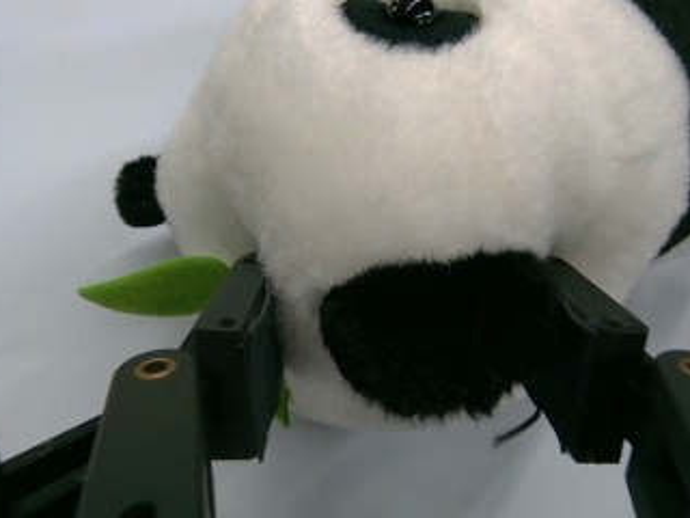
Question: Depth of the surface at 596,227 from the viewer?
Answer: The surface at 596,227 is at a depth of 11.0 cm.

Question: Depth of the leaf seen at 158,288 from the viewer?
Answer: The leaf seen at 158,288 is at a depth of 11.9 cm.

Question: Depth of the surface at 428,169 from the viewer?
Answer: The surface at 428,169 is at a depth of 9.2 cm.

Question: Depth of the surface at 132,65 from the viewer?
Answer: The surface at 132,65 is at a depth of 23.5 cm.

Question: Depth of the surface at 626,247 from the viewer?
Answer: The surface at 626,247 is at a depth of 11.4 cm.

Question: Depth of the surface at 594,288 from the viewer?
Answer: The surface at 594,288 is at a depth of 8.4 cm.

